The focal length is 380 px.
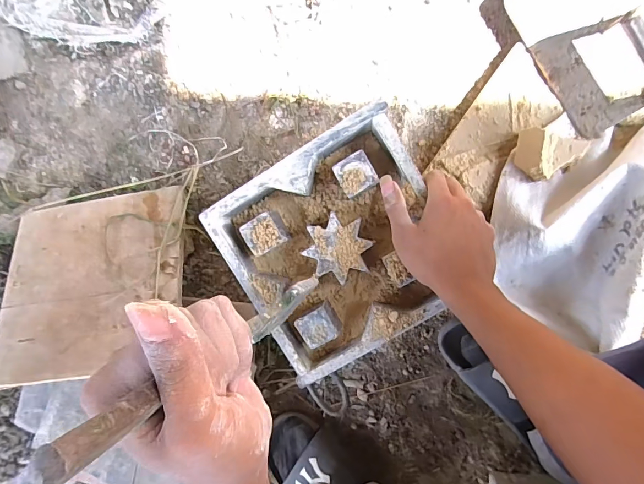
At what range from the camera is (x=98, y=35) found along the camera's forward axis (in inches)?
22.33

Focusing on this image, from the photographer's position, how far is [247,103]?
552mm

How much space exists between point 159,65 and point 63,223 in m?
0.26

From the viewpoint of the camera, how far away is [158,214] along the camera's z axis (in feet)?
1.79

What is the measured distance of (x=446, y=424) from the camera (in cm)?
53.9

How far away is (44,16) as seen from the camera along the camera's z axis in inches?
22.46

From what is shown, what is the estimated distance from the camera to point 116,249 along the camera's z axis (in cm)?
52.9

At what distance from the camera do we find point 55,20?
57.0 cm

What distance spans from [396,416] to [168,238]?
41.5 cm

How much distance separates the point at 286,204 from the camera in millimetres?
460

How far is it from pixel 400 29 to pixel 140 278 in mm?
476

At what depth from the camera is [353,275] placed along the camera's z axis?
1.476 feet

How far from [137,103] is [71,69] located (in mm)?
106

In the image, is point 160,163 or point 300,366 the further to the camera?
point 160,163

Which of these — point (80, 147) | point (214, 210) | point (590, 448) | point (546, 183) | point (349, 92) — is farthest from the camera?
point (80, 147)

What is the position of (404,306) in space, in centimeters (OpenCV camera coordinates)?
(9.8, 7.8, 43.9)

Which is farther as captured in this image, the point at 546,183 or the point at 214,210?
the point at 546,183

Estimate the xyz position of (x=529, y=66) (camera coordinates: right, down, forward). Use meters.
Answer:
(0.261, -0.218, 0.484)

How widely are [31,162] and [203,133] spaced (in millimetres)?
269

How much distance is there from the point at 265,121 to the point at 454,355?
416mm

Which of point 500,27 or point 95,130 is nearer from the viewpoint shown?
point 500,27

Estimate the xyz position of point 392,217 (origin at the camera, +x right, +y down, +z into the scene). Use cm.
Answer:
(7.1, -2.3, 38.0)

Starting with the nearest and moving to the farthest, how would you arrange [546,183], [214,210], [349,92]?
1. [214,210]
2. [546,183]
3. [349,92]
